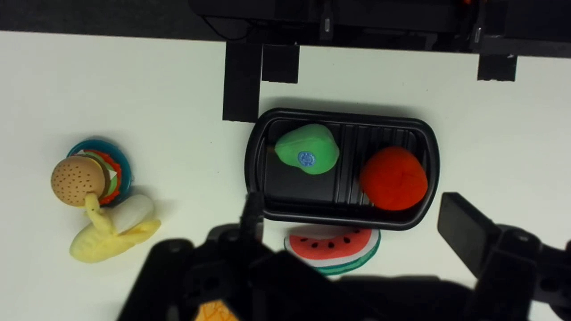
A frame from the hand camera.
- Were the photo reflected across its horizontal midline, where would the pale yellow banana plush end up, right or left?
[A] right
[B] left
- B
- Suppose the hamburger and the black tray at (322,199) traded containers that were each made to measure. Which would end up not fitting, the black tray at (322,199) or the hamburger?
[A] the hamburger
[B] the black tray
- B
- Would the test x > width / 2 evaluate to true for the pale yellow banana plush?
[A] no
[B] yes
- A
